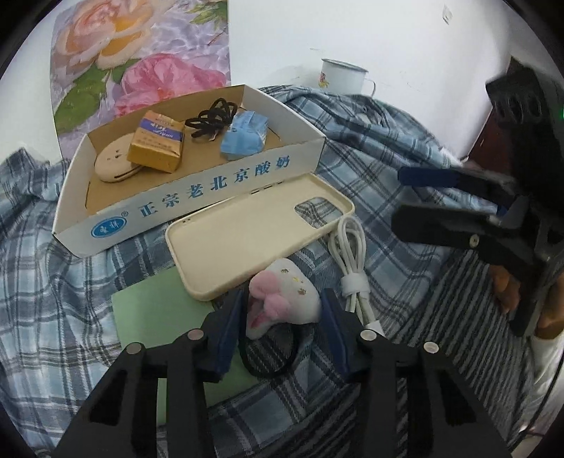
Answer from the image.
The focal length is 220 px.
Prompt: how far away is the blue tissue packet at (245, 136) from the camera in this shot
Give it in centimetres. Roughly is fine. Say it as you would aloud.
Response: Eighteen centimetres.

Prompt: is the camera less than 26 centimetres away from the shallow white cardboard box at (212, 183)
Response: Yes.

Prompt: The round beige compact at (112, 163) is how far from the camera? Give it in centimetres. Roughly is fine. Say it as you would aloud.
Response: Seventeen centimetres.

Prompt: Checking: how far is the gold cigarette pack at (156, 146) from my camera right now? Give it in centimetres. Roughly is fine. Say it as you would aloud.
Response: Sixteen centimetres.

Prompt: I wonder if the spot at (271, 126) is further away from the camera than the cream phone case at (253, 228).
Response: Yes.

